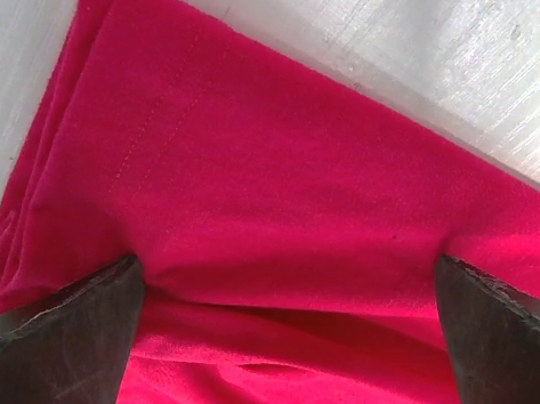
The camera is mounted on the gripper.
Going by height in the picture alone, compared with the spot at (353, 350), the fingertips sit higher.
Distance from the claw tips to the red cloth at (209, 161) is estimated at 5cm.
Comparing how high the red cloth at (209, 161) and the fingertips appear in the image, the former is higher.
